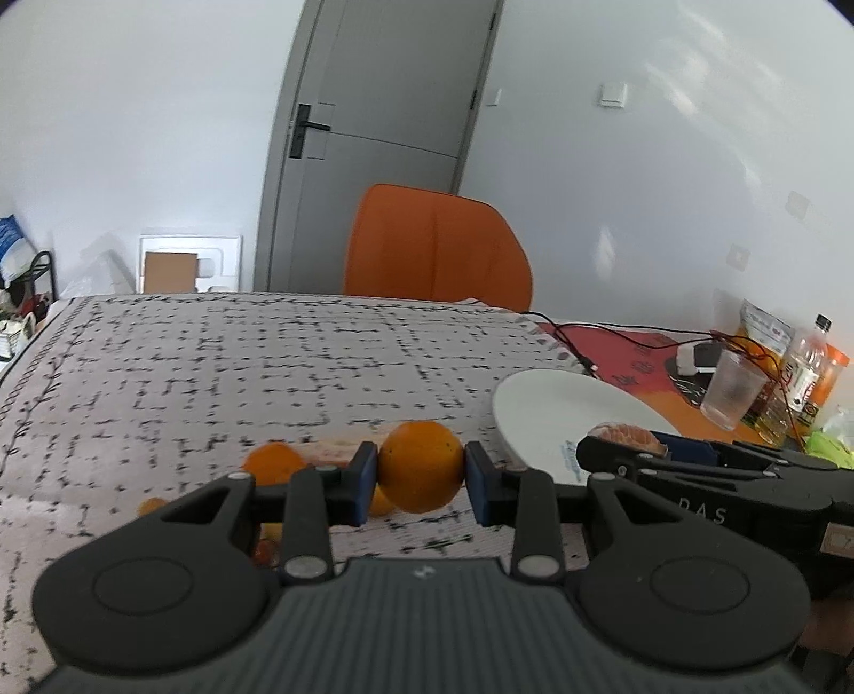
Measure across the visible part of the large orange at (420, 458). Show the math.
Real span ≈ 3.3 cm
Endpoints: (420, 421), (420, 512)
Apparent span = 512 − 421 = 91 px
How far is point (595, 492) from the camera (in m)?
0.09
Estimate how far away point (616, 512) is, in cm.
7.4
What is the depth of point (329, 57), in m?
1.24
